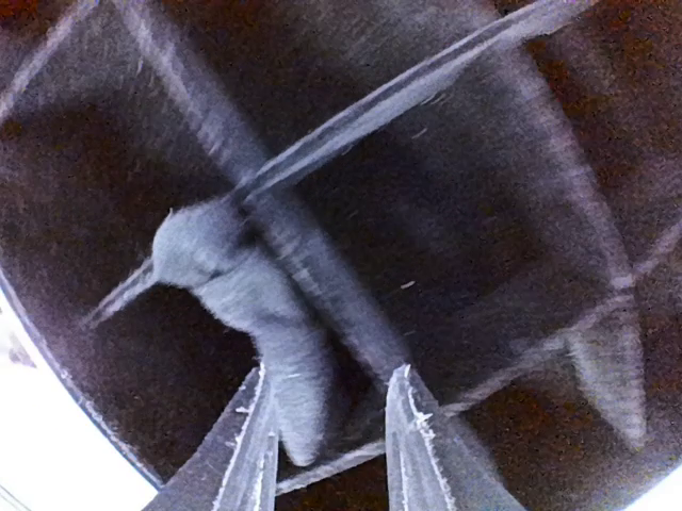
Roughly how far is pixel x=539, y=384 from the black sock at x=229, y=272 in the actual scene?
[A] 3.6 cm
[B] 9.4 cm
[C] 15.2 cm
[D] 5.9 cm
[C]
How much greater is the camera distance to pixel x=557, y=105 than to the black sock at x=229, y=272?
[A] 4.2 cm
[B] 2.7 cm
[B]
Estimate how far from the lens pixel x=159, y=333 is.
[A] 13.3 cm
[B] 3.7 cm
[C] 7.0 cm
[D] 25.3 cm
[A]
